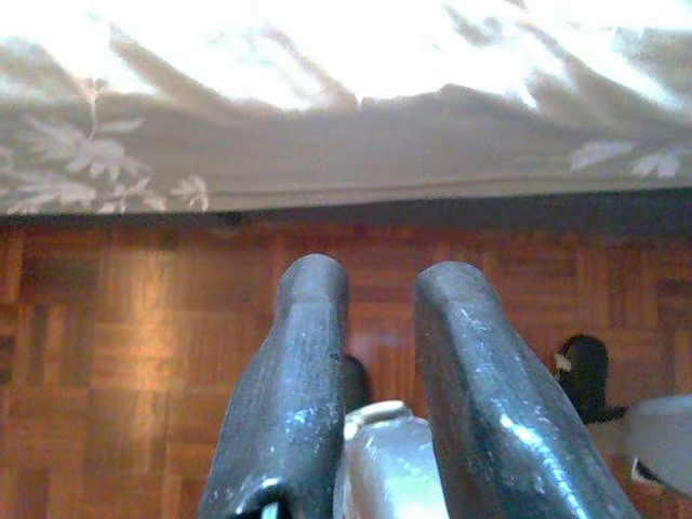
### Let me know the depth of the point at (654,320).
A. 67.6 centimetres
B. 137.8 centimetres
A. 67.6 centimetres

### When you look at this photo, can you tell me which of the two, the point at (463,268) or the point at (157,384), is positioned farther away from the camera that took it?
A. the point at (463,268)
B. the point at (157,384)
B. the point at (157,384)

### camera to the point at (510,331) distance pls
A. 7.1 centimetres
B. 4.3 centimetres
A. 7.1 centimetres

